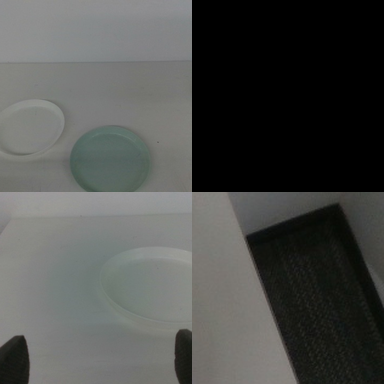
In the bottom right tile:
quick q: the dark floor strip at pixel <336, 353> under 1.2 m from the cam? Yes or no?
yes

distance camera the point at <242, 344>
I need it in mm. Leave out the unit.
248

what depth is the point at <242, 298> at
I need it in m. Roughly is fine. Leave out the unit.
0.25

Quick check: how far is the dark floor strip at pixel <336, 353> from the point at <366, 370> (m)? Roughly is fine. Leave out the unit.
0.05

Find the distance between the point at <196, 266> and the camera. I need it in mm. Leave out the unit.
255

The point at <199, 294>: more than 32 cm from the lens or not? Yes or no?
no

